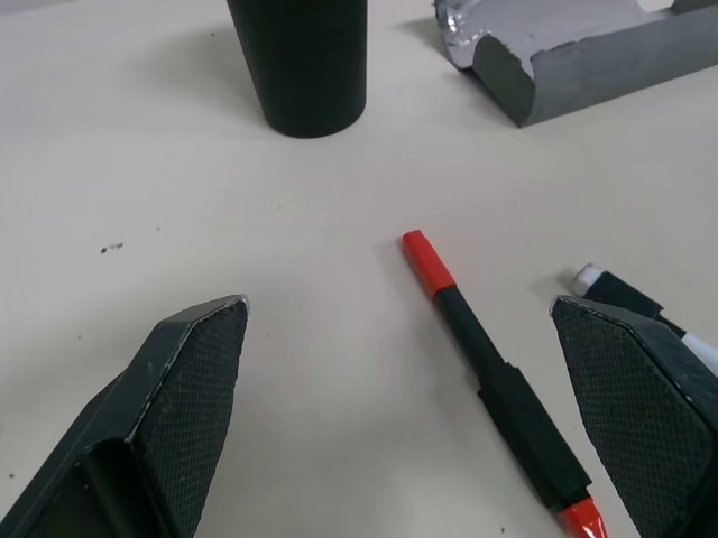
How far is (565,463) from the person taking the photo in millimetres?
129

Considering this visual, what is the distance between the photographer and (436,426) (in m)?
0.144

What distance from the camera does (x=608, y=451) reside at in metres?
0.081

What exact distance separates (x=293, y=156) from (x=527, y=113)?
122 millimetres

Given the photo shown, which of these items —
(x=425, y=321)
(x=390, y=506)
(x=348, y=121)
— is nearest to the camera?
(x=390, y=506)

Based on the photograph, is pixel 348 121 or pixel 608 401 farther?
pixel 348 121

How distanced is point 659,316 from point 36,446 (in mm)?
215

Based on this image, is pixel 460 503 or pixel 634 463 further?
pixel 460 503

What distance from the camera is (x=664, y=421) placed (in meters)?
0.065

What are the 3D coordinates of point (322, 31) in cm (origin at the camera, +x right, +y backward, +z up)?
(-1.6, -19.3, 10.5)

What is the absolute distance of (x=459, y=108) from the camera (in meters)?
0.243

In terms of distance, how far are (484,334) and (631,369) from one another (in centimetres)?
8.3

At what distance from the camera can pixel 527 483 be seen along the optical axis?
13.3 centimetres

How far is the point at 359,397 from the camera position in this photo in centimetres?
14.9

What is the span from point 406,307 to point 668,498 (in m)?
0.110

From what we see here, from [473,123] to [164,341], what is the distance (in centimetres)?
20.6

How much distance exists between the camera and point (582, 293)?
165 mm

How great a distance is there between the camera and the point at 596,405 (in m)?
0.085

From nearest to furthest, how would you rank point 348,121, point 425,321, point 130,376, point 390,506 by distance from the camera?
point 130,376 → point 390,506 → point 425,321 → point 348,121

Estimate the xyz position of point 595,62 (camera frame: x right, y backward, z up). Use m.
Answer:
(0.120, -0.225, 0.107)

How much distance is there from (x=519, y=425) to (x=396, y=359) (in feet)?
0.148

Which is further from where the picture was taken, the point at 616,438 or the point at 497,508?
the point at 497,508

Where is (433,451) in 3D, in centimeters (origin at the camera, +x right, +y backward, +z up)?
(2.3, -13.9, -5.6)
